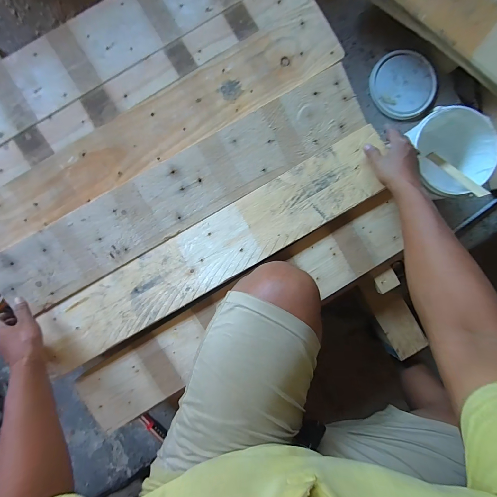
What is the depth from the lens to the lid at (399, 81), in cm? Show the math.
Edges: (403, 49), (403, 121)
Physical size across the view ≈ 18.9 cm
Size in the image = 121 − 49 = 72 px
Focal length ≈ 260 px
Distance from the camera = focal length × physical size / size in the image = 260 × 18.9 / 72 = 68.2 cm
